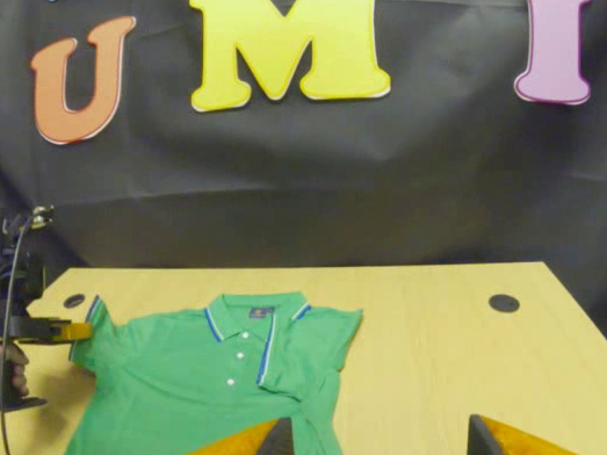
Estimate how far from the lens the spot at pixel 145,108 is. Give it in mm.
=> It's about 648 millimeters away.
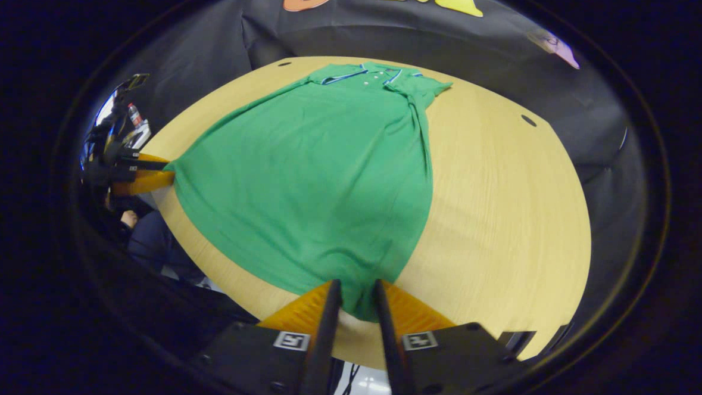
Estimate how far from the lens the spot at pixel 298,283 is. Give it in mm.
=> It's about 136 millimeters away.
